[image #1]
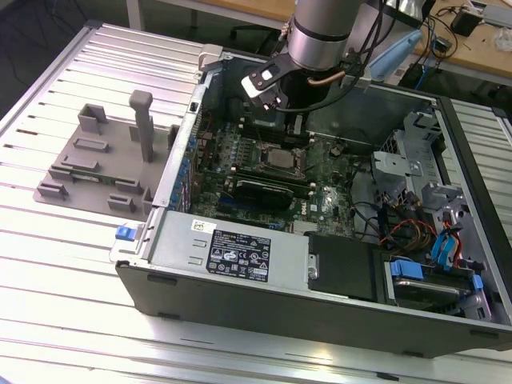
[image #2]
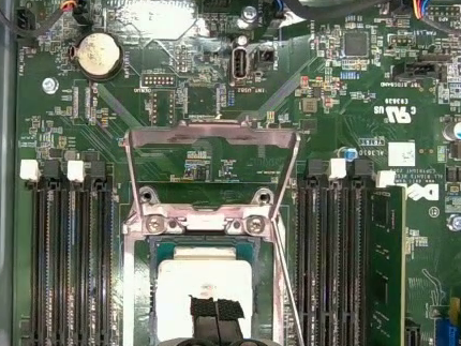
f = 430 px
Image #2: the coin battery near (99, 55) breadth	2.3 cm
